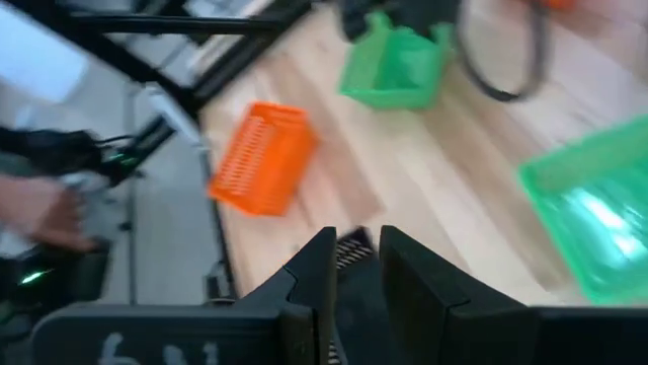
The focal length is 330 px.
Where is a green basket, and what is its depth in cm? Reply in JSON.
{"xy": [395, 59], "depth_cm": 45.0}
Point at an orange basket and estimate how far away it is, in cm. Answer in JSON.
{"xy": [270, 148], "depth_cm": 51.5}
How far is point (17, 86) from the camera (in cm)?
327.0
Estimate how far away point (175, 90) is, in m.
0.64
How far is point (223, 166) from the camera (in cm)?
48.9
